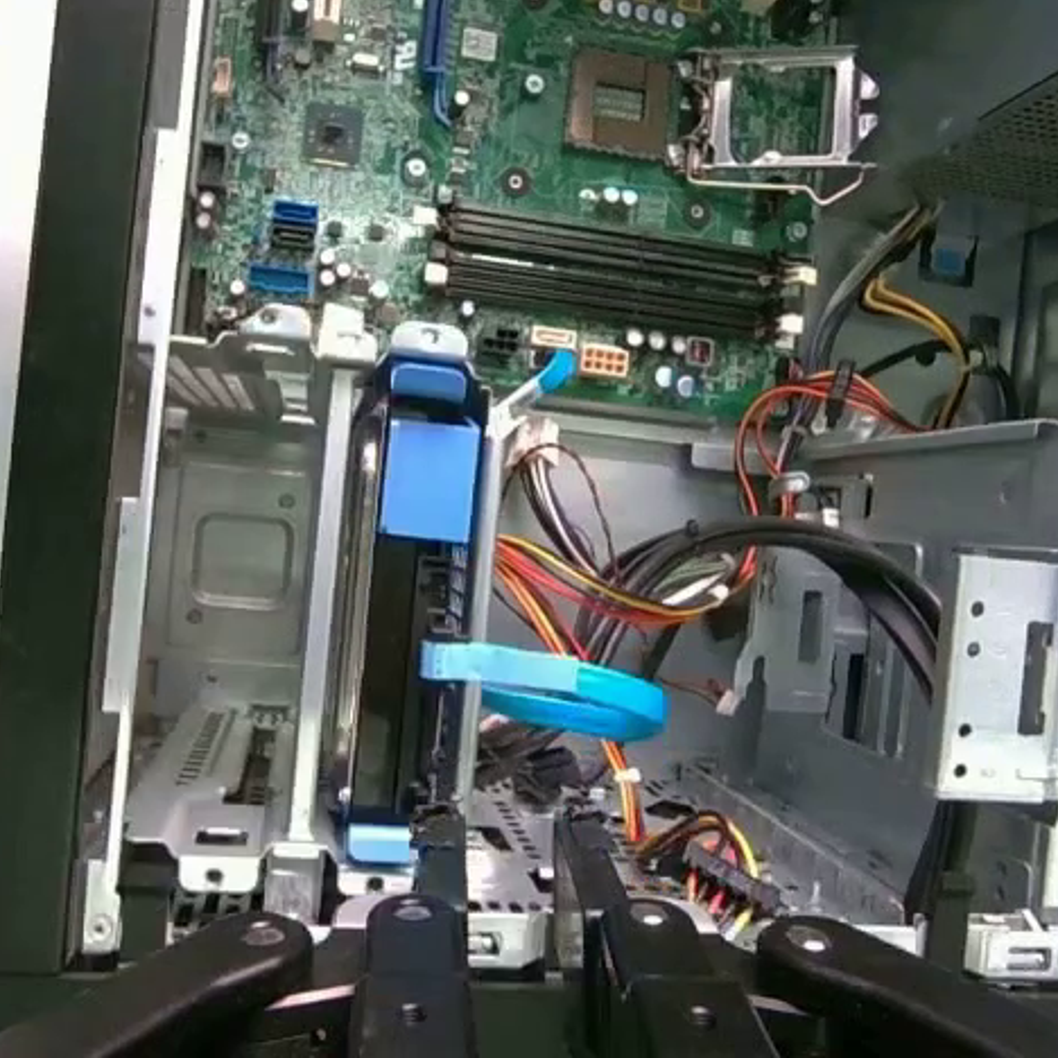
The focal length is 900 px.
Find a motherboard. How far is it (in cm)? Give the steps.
Position in the image: (448, 148)
Opposite edges: (204, 136), (813, 201)
Apparent size = √((813 - 204)² + (201 - 136)²) = 612 px
Physical size ≈ 24.5 cm
Depth = focal length · physical size / apparent size = 900 · 24.5 / 612 = 36.0 cm
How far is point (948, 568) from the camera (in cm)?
22.5
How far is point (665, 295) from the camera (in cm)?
35.7
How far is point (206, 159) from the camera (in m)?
0.329
